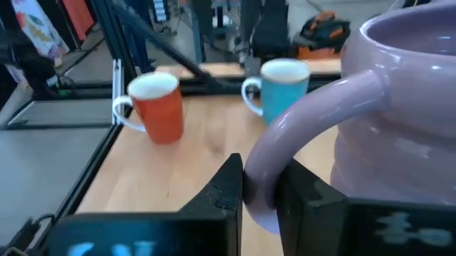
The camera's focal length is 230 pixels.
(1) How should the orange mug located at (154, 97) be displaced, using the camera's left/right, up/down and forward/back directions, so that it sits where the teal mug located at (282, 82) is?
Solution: Right: 22.2 centimetres / up: 2.8 centimetres / forward: 1.9 centimetres
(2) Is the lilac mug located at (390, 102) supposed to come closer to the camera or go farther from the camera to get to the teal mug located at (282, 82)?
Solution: Farther
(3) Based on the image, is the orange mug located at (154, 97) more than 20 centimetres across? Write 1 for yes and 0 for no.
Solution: 0
